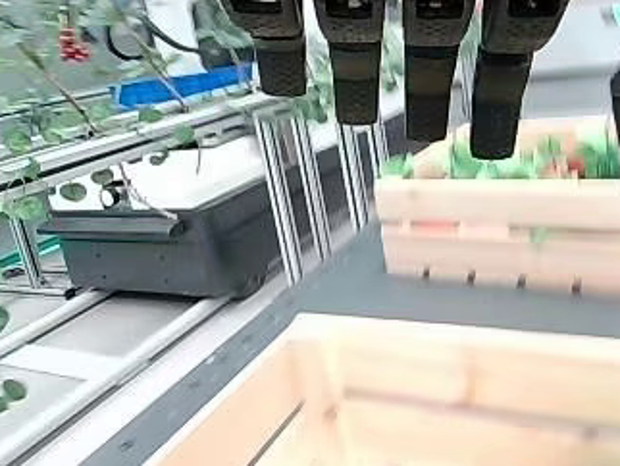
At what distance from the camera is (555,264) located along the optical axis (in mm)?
665

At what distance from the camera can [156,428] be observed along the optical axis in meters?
0.56

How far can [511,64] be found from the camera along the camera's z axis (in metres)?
0.13

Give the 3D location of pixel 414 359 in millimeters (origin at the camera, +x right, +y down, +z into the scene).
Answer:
(80, 94, 444)

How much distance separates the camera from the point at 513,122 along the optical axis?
149 mm

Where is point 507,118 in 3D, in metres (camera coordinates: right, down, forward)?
(0.053, -0.031, 0.148)

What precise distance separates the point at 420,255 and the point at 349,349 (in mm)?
346

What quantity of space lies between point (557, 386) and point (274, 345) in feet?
0.69

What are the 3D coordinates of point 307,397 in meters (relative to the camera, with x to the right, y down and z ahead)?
(-0.001, 0.129, 0.483)

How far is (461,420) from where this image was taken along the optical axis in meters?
0.45

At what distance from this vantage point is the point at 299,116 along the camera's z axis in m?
1.31

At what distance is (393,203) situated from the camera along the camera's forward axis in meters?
0.79

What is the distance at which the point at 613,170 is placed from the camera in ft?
2.19

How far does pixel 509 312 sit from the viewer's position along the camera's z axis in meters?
0.63
